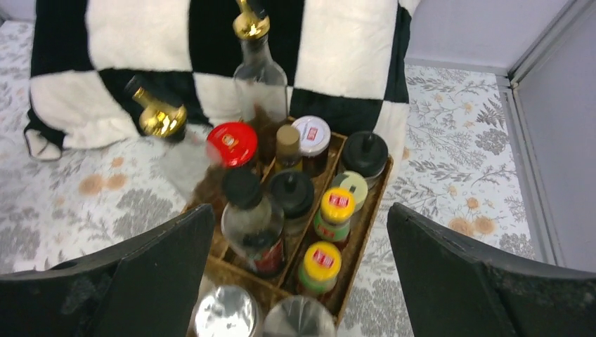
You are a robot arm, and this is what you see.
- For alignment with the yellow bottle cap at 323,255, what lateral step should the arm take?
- Roughly 21 millimetres to the right for the yellow bottle cap at 323,255.
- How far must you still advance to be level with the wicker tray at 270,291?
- Roughly 52 millimetres ahead of the tips.
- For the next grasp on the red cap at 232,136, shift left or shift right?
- Hmm, left.
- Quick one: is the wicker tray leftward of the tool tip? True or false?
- true
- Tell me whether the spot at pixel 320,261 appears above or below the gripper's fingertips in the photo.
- In the photo, the spot at pixel 320,261 is below the gripper's fingertips.
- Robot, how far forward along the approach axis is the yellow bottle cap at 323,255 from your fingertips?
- 34 millimetres more.
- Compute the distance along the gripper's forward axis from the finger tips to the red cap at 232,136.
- 202 millimetres or so.
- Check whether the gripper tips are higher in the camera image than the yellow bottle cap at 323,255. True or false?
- True.
